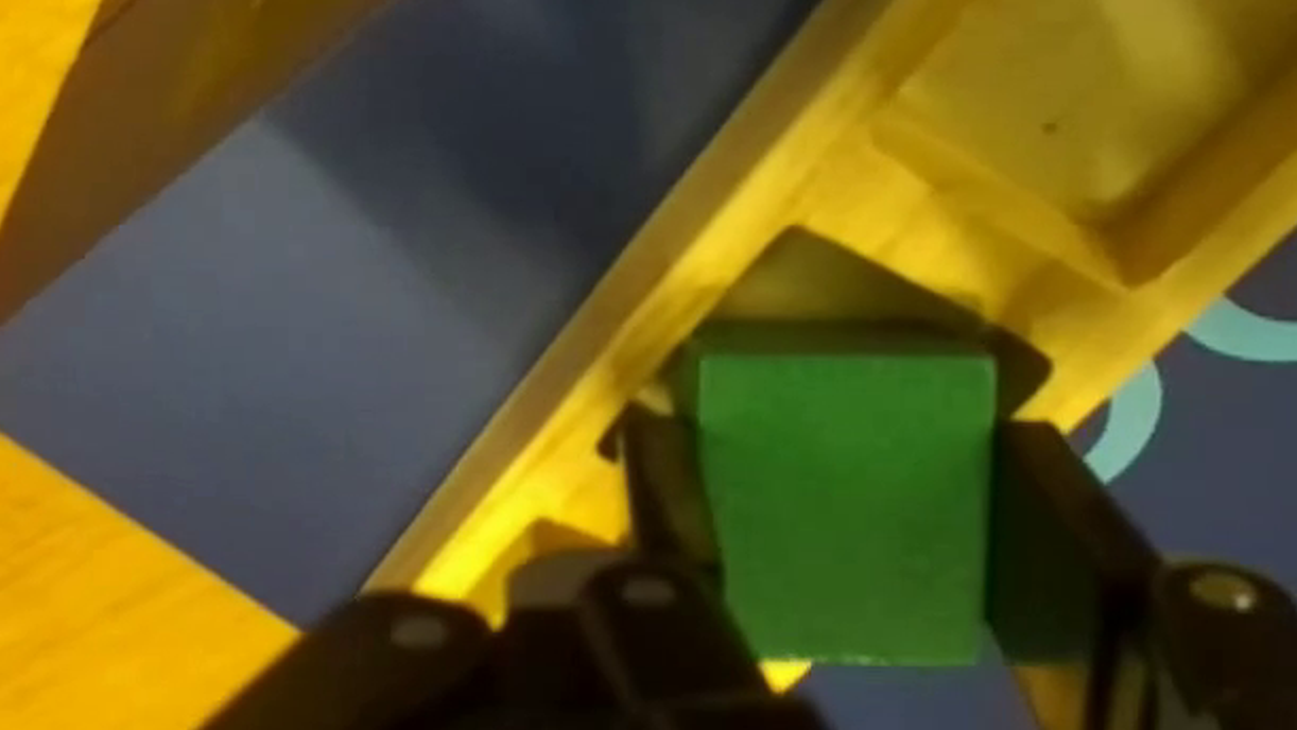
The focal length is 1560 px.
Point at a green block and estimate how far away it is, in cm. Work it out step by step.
Position in the image: (839, 408)
Edges: (826, 661), (840, 328)
Apparent span = sqrt((840 - 826)^2 + (661 - 328)^2) = 333 px
True span: about 3.6 cm
Depth = focal length * true span / apparent span = 1560 * 3.6 / 333 = 16.9 cm
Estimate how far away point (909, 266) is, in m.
0.165
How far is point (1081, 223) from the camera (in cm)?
16.6
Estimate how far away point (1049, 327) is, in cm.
16.7
